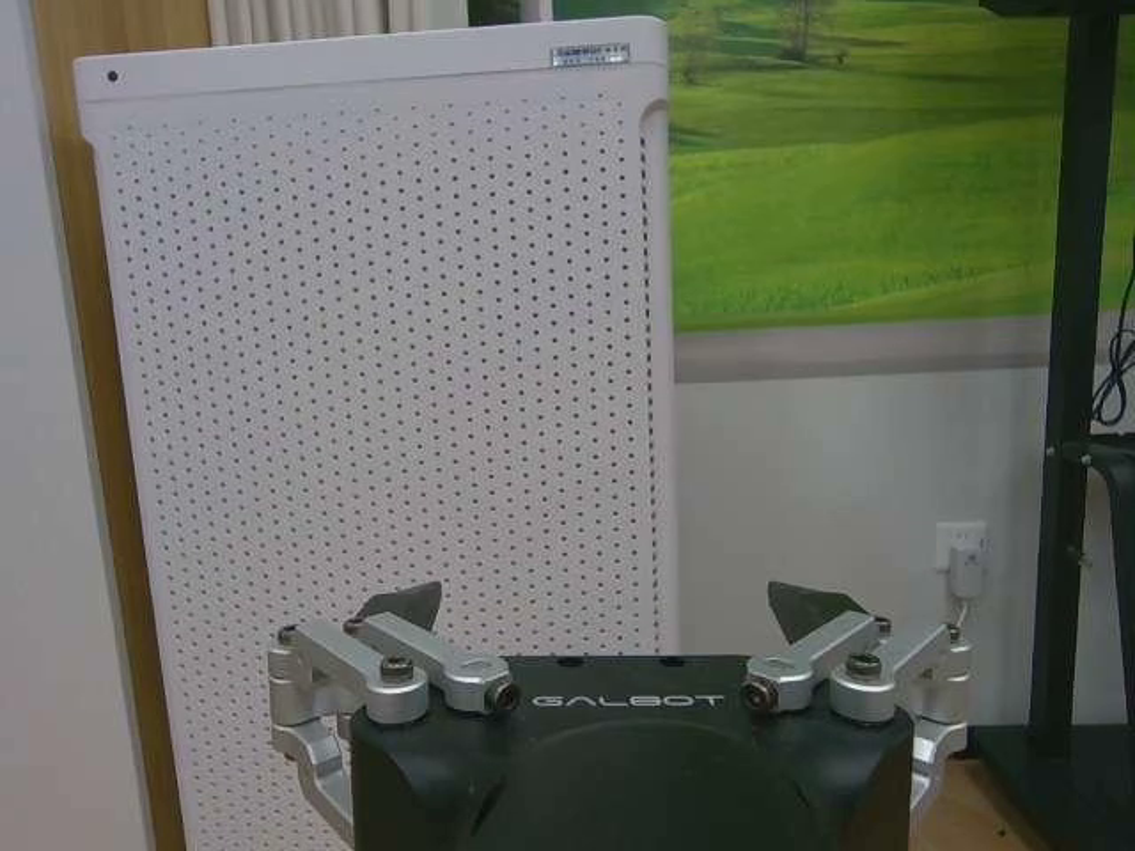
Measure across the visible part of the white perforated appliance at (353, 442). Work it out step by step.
Actual size ≈ 53.4 cm
Edge pixels: (135, 458), (669, 419)
Size in the image = √((669 - 135)² + (458 - 419)²) = 535 px
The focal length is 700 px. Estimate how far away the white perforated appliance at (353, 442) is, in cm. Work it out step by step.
Distance from the camera = focal length × actual size / size in the image = 700 × 53.4 / 535 = 69.9 cm
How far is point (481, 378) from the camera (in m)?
0.661
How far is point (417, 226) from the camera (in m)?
0.643
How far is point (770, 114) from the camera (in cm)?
109.1
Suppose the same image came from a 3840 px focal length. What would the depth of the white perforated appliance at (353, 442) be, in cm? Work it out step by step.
Distance from the camera = focal length × actual size / size in the image = 3840 × 53.4 / 535 = 383.3 cm
